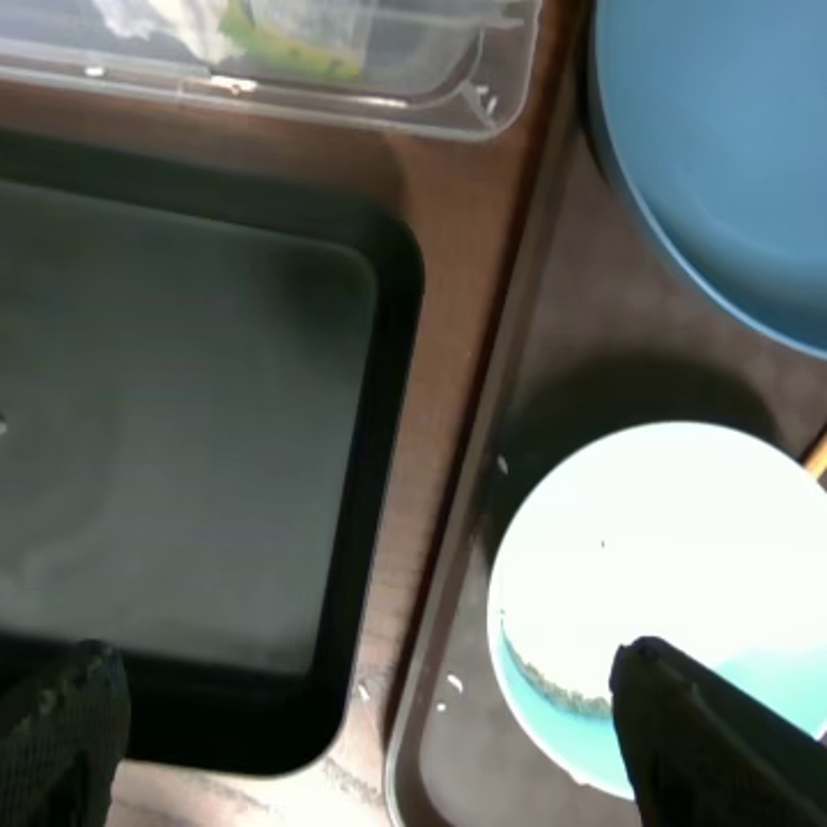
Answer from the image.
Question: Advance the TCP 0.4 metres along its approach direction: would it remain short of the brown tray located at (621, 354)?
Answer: no

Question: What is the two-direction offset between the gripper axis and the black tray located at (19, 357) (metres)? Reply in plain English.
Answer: Move 0.122 metres left and 0.026 metres down.

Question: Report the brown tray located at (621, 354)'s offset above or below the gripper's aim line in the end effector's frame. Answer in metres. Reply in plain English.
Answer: Move the gripper 0.031 metres down.

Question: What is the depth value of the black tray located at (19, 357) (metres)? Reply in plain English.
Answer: Depth: 0.265 metres.

